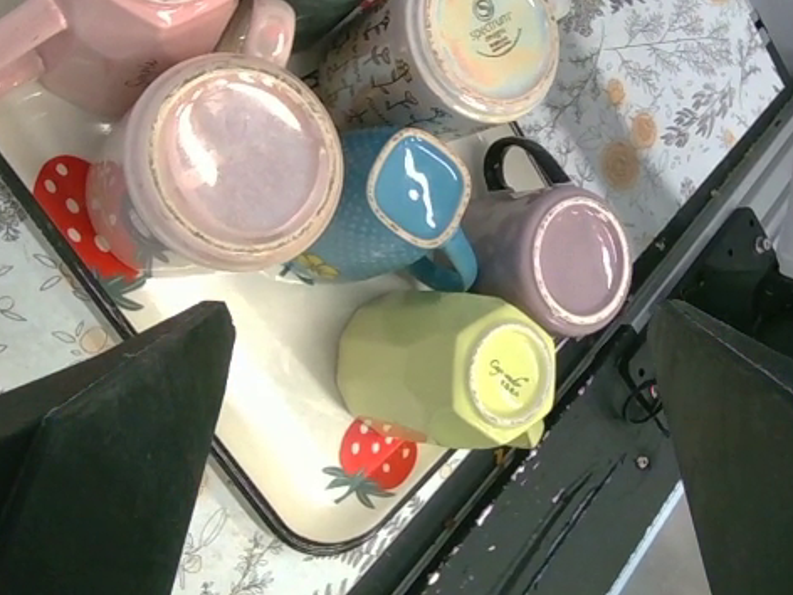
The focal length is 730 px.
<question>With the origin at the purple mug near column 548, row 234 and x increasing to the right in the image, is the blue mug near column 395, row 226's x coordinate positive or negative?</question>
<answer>Negative.</answer>
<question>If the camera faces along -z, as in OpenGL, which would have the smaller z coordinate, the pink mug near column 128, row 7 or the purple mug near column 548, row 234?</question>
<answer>The purple mug.</answer>
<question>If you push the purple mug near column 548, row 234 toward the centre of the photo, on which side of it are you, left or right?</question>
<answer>Right.</answer>
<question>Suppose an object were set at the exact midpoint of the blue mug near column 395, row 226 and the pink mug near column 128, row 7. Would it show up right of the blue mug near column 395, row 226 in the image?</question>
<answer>No.</answer>
